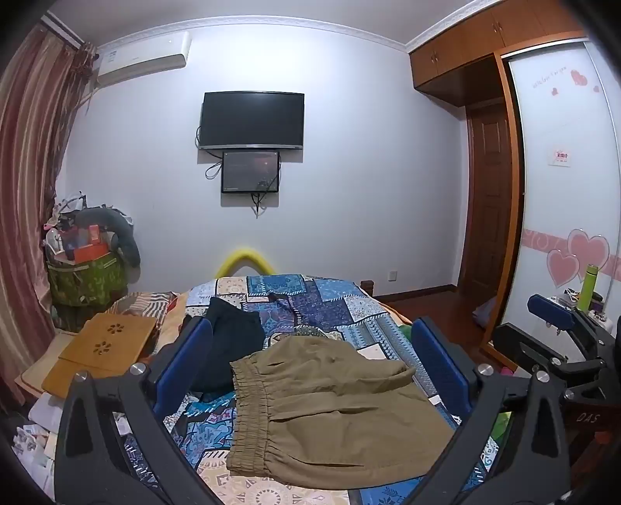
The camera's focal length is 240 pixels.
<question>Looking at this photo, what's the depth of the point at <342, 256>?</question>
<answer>Estimated at 188 centimetres.</answer>
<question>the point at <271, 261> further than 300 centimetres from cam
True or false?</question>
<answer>false</answer>
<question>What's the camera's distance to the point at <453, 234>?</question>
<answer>Around 216 centimetres.</answer>
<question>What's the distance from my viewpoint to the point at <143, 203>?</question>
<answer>The point at <143, 203> sits about 139 centimetres away.</answer>
